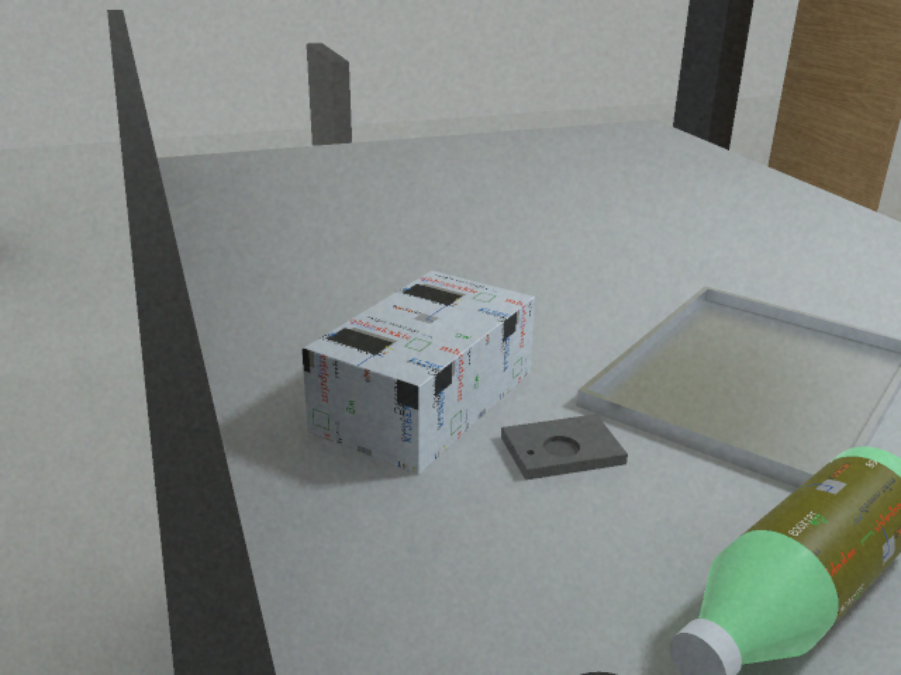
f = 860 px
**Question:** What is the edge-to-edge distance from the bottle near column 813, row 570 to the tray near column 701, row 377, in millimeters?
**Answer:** around 16 mm

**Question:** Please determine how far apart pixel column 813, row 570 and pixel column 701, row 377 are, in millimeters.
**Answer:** around 285 mm

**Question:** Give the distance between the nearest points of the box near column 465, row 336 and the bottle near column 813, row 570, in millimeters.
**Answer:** around 198 mm

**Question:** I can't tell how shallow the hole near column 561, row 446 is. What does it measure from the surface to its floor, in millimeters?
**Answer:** around 4 mm

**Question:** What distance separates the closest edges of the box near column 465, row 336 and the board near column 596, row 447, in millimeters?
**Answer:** around 25 mm

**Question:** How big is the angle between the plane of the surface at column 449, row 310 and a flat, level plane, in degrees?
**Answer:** around 0 deg

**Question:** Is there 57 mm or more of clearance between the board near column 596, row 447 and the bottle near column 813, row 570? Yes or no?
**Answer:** yes

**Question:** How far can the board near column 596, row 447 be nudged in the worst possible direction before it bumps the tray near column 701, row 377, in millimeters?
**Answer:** around 14 mm

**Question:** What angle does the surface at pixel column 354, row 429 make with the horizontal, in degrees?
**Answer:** around 90 deg

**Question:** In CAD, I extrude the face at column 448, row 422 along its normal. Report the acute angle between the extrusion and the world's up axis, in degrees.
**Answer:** around 90 deg

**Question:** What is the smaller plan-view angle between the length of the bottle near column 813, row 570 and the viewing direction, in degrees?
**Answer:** around 47 deg

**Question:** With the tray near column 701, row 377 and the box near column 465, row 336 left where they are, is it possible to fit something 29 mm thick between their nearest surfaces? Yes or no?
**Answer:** yes

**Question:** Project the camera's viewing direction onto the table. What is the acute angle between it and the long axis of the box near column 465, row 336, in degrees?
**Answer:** around 31 deg

